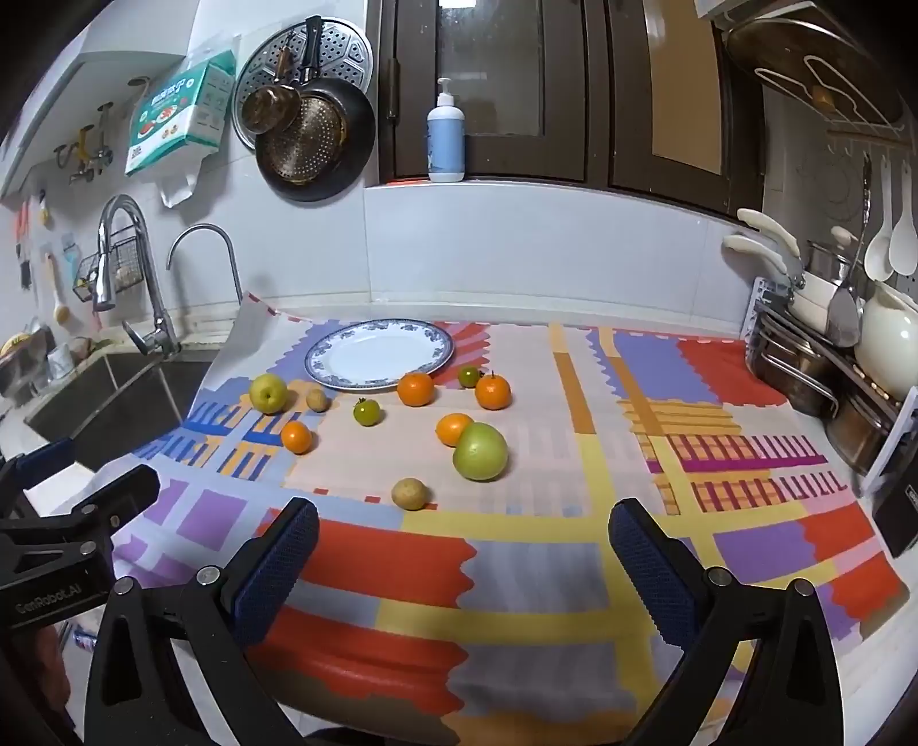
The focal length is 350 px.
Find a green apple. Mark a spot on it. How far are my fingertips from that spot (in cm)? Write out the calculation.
Where the fingertips would meet: pixel (467, 492), depth ≈ 12.9 cm
Green apple: pixel (479, 457), depth ≈ 28.1 cm
Ahead = object depth − fingertip depth = 28.1 − 12.9 = 15.2 cm
Right of the fingertips ≈ 1.2 cm
Down from the fingertips ≈ 1.3 cm
Total distance = √(ahead² + right² + down²) = √(15.2² + 1.2² + 1.3²) = 15.3 cm
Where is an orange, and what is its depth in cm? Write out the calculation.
Pixel: (454, 423)
Edges: (441, 441), (462, 413)
Apparent size = √((462 − 441)² + (441 − 413)²) = 35 px
True size ≈ 3.3 cm
Distance from the camera = focal length × true size ÷ apparent size = 350 × 3.3 ÷ 35 = 33.0 cm
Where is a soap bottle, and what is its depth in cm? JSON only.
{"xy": [444, 120], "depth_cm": 41.4}
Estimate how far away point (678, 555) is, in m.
0.068
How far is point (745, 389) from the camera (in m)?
0.426
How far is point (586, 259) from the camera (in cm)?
51.5
